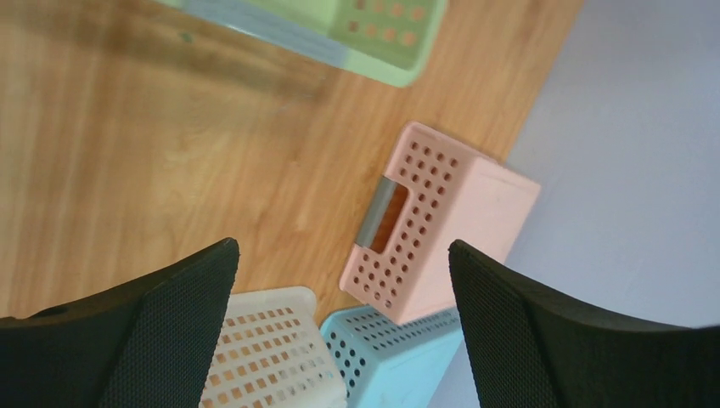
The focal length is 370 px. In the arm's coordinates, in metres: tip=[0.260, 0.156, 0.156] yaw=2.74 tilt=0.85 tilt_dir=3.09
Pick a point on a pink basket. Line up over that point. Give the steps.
Pink basket: at (469, 199)
Going straight down, the gripper lands at: (187, 146)
Error right in the image ~ 0.217 m
Error up in the image ~ -0.104 m
Image right, in the arm's axes = (cos(yaw), sin(yaw)) = (cos(2.74), sin(2.74)) = (-0.920, 0.391)
Image up, in the arm's axes = (-sin(yaw), cos(yaw)) = (-0.391, -0.920)
Move = error right * image right + error up * image up = 0.217 * (-0.920, 0.391) + (-0.104) * (-0.391, -0.920) = (-0.159, 0.181) m
New position = tip + move = (0.260, 0.156) + (-0.159, 0.181) = (0.101, 0.337) m
Length of the move = sqrt((-0.159)**2 + 0.181**2) = 0.241 m
Lined up before the move (within 0.02 m)? 0.241 >= 0.02, so no
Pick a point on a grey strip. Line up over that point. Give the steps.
Grey strip: at (385, 186)
Going straight down, the gripper lands at: (187, 146)
Error right in the image ~ 0.179 m
Error up in the image ~ -0.105 m
Image right, in the arm's axes = (cos(yaw), sin(yaw)) = (cos(2.74), sin(2.74)) = (-0.920, 0.391)
Image up, in the arm's axes = (-sin(yaw), cos(yaw)) = (-0.391, -0.920)
Move = error right * image right + error up * image up = 0.179 * (-0.920, 0.391) + (-0.105) * (-0.391, -0.920) = (-0.124, 0.167) m
New position = tip + move = (0.260, 0.156) + (-0.124, 0.167) = (0.136, 0.323) m
Length of the move = sqrt((-0.124)**2 + 0.167**2) = 0.208 m
Lined up before the move (within 0.02 m)? 0.208 >= 0.02, so no
